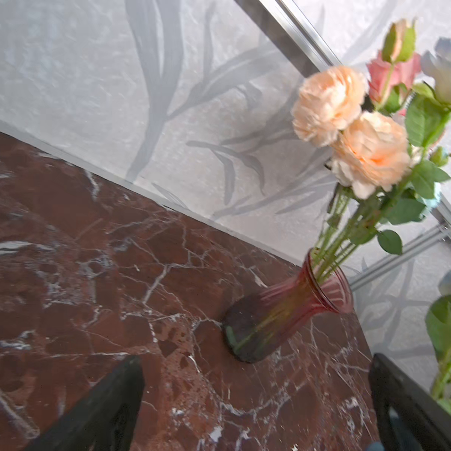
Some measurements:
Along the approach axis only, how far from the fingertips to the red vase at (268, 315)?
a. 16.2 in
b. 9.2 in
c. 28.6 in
b.

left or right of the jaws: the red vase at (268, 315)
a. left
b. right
b.

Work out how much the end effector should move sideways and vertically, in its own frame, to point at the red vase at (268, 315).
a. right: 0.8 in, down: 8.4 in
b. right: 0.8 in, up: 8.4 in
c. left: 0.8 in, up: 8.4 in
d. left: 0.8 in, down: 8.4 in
a.

